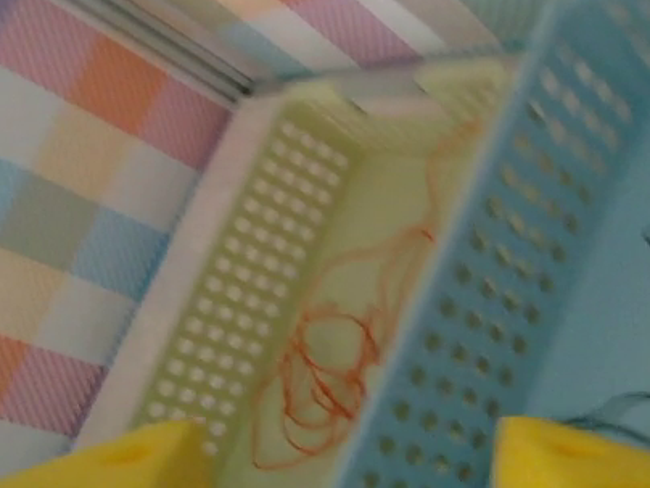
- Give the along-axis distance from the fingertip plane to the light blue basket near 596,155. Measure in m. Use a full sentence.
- Depth-wise, along the approach, the light blue basket near 596,155 lies in front of the fingers by 0.202 m.
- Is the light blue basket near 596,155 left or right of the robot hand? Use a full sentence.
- In this image, the light blue basket near 596,155 sits on the gripper's right.
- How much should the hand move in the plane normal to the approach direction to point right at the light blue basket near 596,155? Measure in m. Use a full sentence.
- To line the gripper up with the light blue basket near 596,155 in its own frame, it should move 0.114 m right and 0.031 m down.
